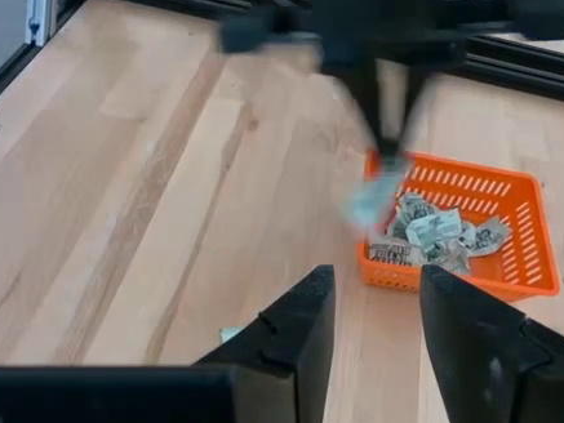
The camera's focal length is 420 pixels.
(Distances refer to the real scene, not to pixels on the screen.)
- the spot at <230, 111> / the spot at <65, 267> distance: 20.6 cm
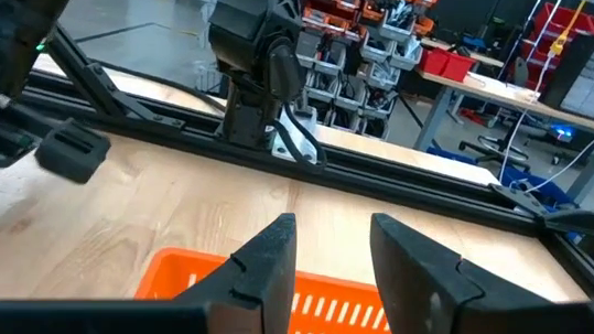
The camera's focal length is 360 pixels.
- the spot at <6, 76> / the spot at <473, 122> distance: 420.4 cm
